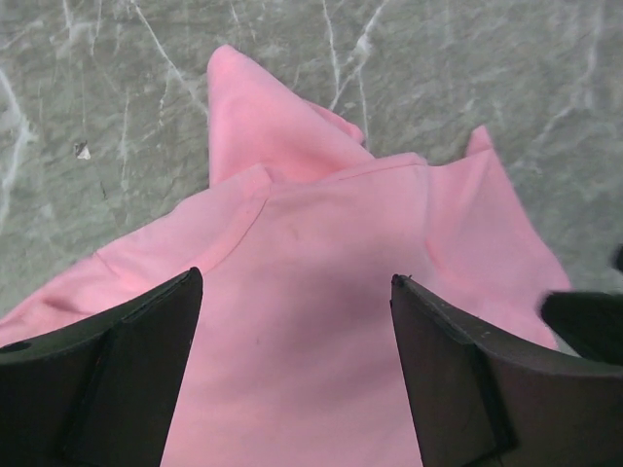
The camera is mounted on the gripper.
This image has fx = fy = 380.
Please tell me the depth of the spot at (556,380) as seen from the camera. 4.9 centimetres
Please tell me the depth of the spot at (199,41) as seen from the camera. 29.3 centimetres
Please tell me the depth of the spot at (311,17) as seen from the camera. 31.1 centimetres
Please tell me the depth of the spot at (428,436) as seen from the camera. 10.2 centimetres
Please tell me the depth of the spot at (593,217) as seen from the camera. 33.3 centimetres
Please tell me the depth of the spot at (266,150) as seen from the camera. 26.9 centimetres
